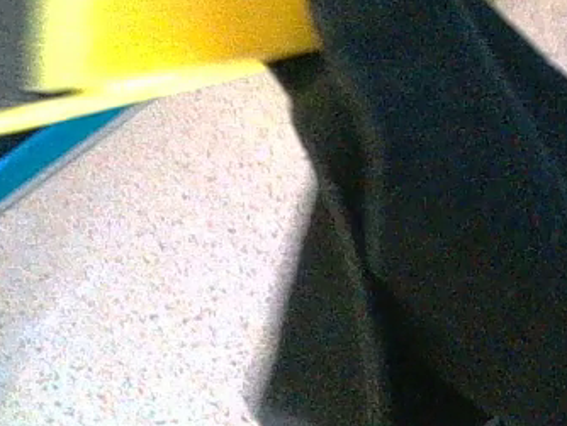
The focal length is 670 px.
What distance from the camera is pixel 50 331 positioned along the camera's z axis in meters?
0.487

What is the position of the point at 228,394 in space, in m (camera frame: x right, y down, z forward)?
(-0.032, 0.108, 0.400)

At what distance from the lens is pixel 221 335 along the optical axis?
16.85 inches

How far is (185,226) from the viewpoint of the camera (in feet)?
1.639

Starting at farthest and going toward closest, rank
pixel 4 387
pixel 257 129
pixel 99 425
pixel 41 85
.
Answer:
1. pixel 257 129
2. pixel 4 387
3. pixel 99 425
4. pixel 41 85

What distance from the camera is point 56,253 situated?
0.536 meters

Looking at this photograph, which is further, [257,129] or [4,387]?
[257,129]

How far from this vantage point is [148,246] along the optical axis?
50.2cm

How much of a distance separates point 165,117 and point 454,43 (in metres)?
0.527

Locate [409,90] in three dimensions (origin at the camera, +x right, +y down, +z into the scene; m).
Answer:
(0.015, -0.015, 0.079)

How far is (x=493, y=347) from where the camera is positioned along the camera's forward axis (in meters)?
0.084

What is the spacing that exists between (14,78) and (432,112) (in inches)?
1.78

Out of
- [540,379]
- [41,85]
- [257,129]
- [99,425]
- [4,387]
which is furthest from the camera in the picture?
[257,129]

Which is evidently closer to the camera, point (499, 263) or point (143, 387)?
point (499, 263)

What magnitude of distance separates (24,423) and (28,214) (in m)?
0.194

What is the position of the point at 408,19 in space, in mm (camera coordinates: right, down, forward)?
(15, -24, 80)

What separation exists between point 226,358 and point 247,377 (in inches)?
0.81

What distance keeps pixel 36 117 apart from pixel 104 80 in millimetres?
13

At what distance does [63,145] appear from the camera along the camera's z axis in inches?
25.41

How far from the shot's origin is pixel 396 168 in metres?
0.077

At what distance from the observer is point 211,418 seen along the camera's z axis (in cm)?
39.5

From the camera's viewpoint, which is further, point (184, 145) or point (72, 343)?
point (184, 145)
